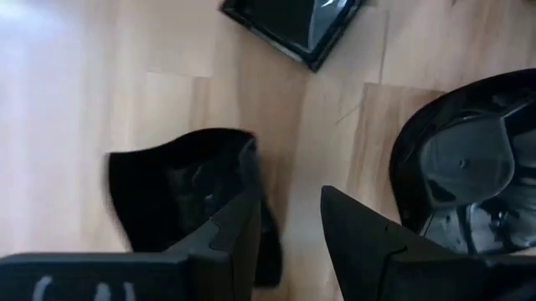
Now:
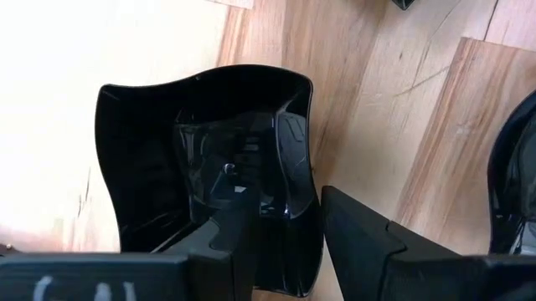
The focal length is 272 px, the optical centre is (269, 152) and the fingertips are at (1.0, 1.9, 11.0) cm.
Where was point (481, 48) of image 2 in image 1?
[379, 88]
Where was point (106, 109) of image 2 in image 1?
[113, 170]
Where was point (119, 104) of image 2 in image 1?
[121, 164]
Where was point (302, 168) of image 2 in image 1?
[260, 193]
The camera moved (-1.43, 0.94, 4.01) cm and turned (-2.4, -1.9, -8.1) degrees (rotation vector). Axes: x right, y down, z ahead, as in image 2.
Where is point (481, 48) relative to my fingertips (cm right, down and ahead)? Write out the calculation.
Match in image 1: (379, 88)
Lens distortion: small
Corrected for the turn = (379, 88) rotated by (2.4, 1.9, 8.1) degrees = (400, 92)
Shift in x = 400 - 481 = -81 px
Pixels from centre = 400 - 269 = 131 px
Depth = (focal length * move right - pixels from centre * move ahead) / shift = (272 * (-1.43) - 131 * 4.01) / (-81) = (-388.96 - 525.31) / (-81) = -914.27 / (-81) = 11.3 cm
Right of the camera = (x - centre x) * depth / focal length = (481 - 269) * 11.3 / 272 = 8.8 cm
Down from the camera = (y - centre y) * depth / focal length = (48 - 152) * 11.3 / 272 = -4.3 cm
From the fingertips = (right, down, depth) - fingertips = (8.8, -4.3, 11.3) - (1.0, 1.9, 11.0) = (7.8, -6.2, 0.3) cm
Between the fingers? no
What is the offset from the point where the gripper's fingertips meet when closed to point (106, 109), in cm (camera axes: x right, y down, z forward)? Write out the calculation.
Match in image 1: (113, 170)
Lens distortion: small
Corrected for the turn = (113, 170) rotated by (2.4, 1.9, 8.1) degrees = (125, 137)
Shift in y = 137 - 109 = 28 px
Pixels from centre = 137 - 152 = -15 px
Depth = (focal length * move down - pixels from centre * move ahead) / shift = (272 * 0.94 - (-15) * 4.01) / 28 = (255.68 - (-60.15)) / 28 = 315.83 / 28 = 11.3 cm
Right of the camera = (x - centre x) * depth / focal length = (106 - 269) * 11.3 / 272 = -6.8 cm
Down from the camera = (y - centre y) * depth / focal length = (109 - 152) * 11.3 / 272 = -1.8 cm
From the fingertips = (right, down, depth) - fingertips = (-6.8, -1.8, 11.3) - (1.0, 1.9, 11.0) = (-7.8, -3.7, 0.3) cm
Between the fingers? no
